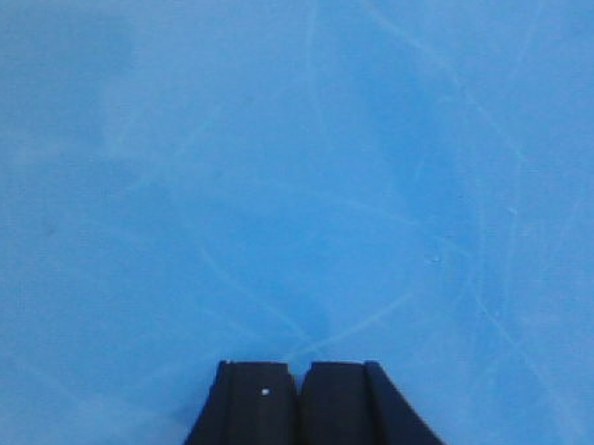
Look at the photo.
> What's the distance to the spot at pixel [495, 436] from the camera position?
13.5 centimeters.
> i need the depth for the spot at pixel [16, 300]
11.9 centimeters.
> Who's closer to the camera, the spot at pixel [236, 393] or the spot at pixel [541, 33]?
The spot at pixel [236, 393].
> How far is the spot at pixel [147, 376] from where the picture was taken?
12.2 centimeters.
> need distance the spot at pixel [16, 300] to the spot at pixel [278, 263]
4.8 centimeters.
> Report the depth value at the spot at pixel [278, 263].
12.4 centimeters.
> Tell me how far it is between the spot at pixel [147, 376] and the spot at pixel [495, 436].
7.2 centimeters.
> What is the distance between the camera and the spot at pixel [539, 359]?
13.4 centimeters.
